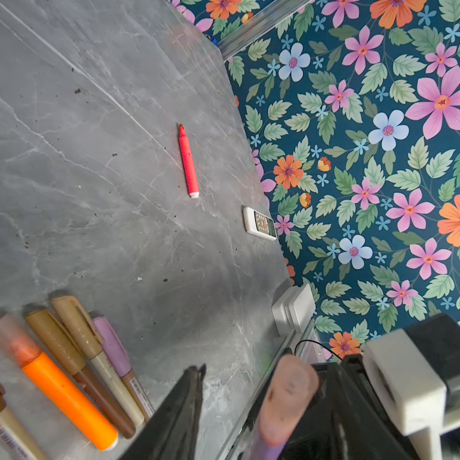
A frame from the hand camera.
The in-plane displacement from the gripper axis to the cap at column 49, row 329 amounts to 0.171 metres left and 0.067 metres down.
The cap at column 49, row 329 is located 0.202 metres from the end effector's fingertips.
